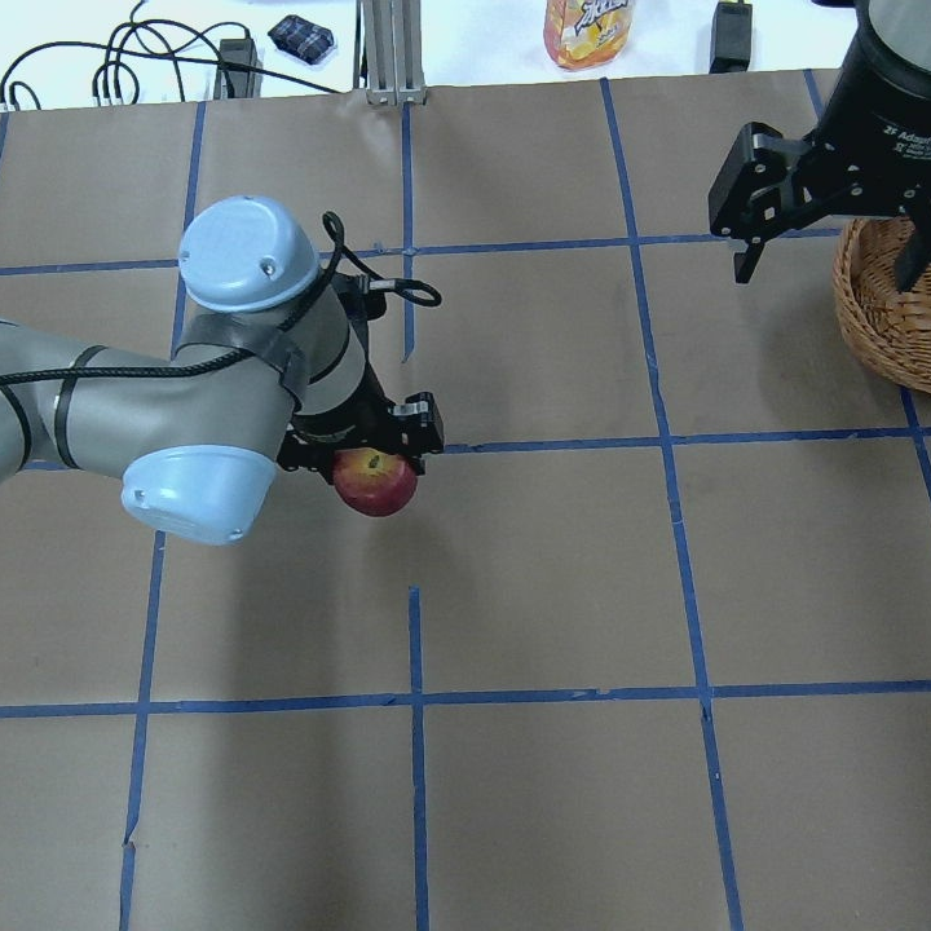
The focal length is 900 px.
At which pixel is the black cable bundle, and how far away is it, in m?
(226, 47), 1.213 m
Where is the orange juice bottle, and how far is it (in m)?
(579, 35), 1.135 m
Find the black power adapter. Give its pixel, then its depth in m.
(239, 69), 1.184 m
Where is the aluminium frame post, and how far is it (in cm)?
(392, 29), 97.2 cm
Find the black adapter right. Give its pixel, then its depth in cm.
(731, 25), 117.6 cm
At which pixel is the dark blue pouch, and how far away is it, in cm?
(309, 42), 120.4 cm
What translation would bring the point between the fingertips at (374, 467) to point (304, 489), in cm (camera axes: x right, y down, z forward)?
-6.9, 2.1, 7.1
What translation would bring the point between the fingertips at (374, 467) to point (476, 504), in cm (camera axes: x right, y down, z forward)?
9.6, 3.6, 5.9
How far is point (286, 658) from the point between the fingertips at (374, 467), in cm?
18.8
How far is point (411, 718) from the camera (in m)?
0.776
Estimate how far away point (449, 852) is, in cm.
72.8
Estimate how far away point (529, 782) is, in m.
0.749
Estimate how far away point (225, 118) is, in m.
1.080
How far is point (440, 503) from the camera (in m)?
0.860
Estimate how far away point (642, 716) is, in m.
0.768
